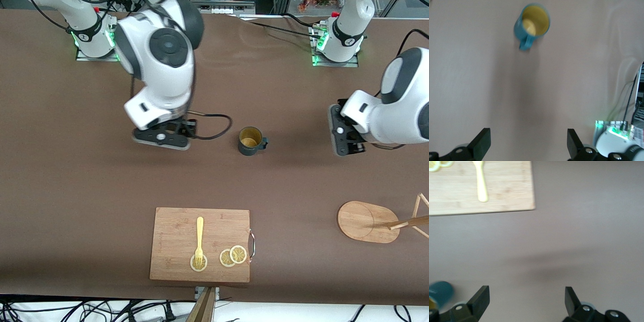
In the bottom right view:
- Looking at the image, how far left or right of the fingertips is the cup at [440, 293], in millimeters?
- Roughly 262 millimeters to the left.
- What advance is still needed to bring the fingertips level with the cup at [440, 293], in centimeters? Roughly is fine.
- The cup at [440, 293] is 19 centimeters ahead.
